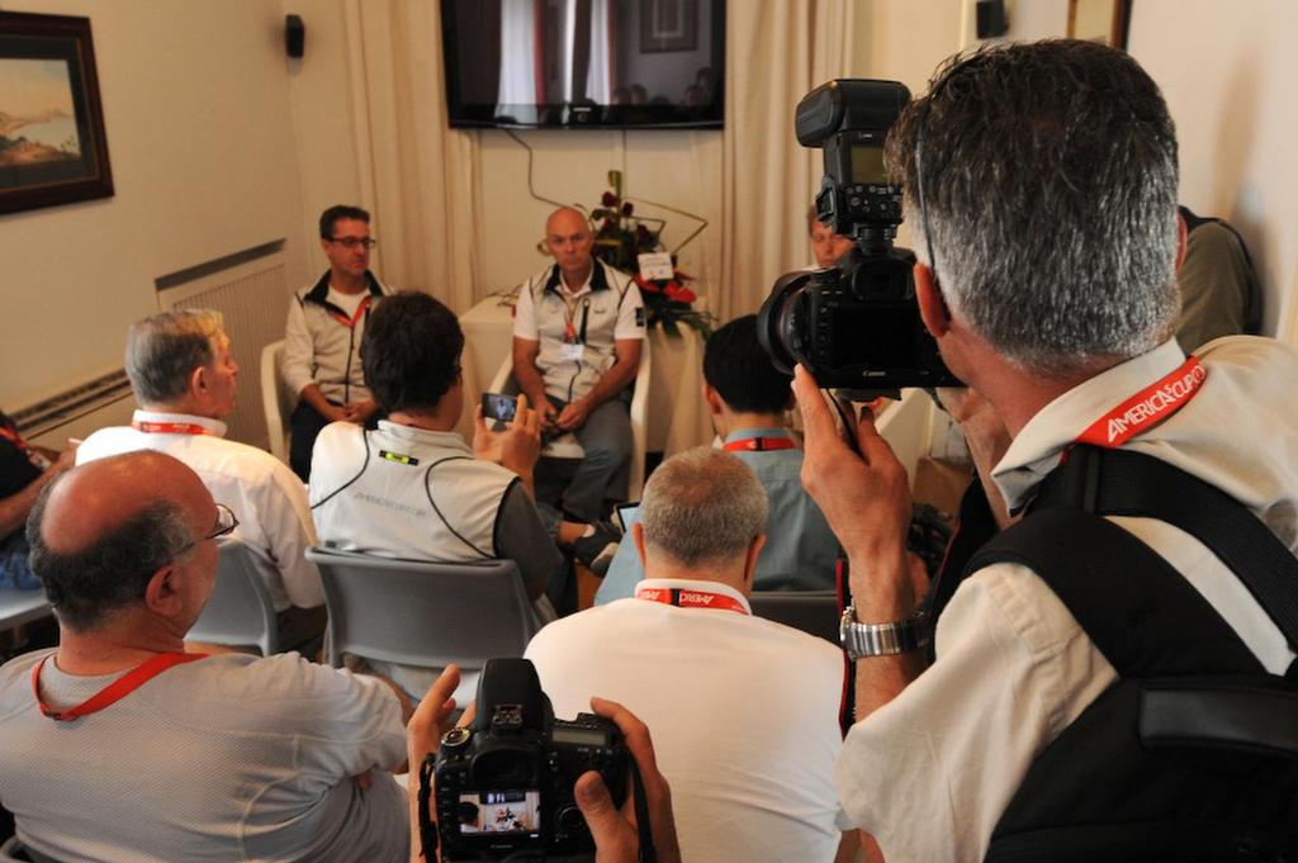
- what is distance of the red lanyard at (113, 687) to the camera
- Around 159.1 cm.
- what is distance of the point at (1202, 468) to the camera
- Around 113.7 cm.
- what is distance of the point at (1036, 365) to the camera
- Around 119.7 cm.
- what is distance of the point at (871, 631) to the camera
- Around 134.9 cm.
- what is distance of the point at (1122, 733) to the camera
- Around 108.7 cm.
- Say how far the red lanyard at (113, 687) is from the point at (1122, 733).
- Around 105.5 cm.
